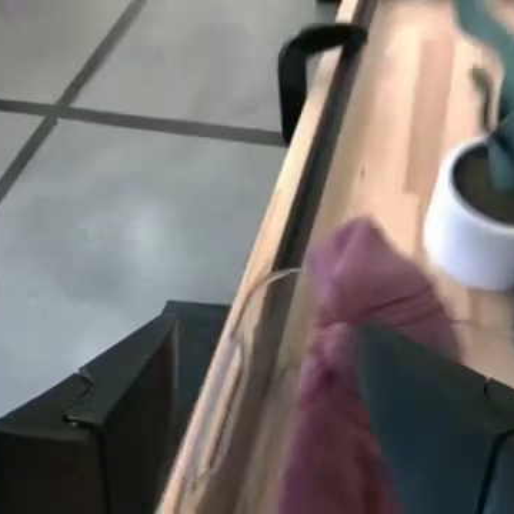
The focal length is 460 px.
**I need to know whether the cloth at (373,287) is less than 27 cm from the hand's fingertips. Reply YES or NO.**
YES

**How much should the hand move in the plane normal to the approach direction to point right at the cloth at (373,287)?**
right: 5.2 cm, then down: 2.8 cm

